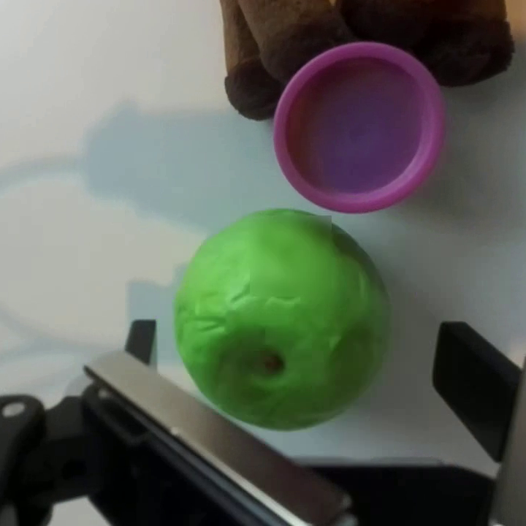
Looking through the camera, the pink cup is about 16.1 centimetres away.
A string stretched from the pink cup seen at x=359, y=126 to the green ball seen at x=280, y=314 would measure 6.2 centimetres.
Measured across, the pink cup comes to 4.8 centimetres.
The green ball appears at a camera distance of 15.1 centimetres.
